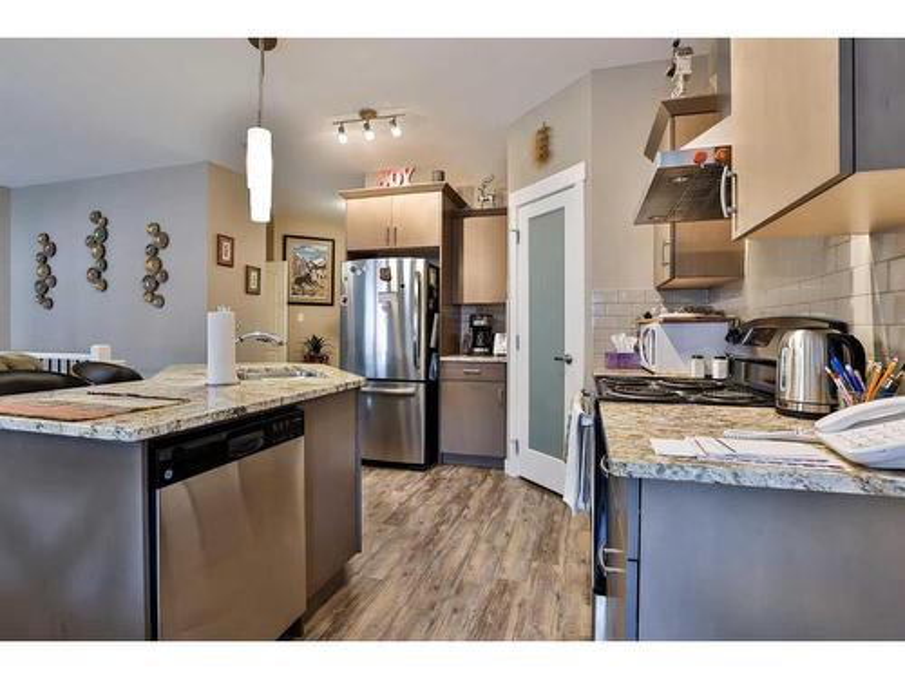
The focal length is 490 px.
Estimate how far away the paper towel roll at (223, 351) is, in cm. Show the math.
Edges: (222, 307), (222, 385)
Actual size ≈ 29.1 cm
Apparent size = 385 - 307 = 78 px
Distance = focal length * actual size / apparent size = 490 * 29.1 / 78 = 182.8 cm
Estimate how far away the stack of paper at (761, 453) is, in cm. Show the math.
Edges: (650, 446), (837, 457)
Actual size ≈ 31.6 cm
Apparent size = sqrt((837 - 650)^2 + (457 - 446)^2) = 187 px
Distance = focal length * actual size / apparent size = 490 * 31.6 / 187 = 82.8 cm
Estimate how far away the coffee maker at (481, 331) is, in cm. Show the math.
Edges: (481, 313), (482, 355)
Actual size ≈ 36.6 cm
Apparent size = sqrt((482 - 481)^2 + (355 - 313)^2) = 42 px
Distance = focal length * actual size / apparent size = 490 * 36.6 / 42 = 427.0 cm
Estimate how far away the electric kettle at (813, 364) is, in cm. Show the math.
Edges: (776, 373), (864, 373)
Actual size ≈ 21.6 cm
Apparent size = 864 - 776 = 88 px
Distance = focal length * actual size / apparent size = 490 * 21.6 / 88 = 120.3 cm
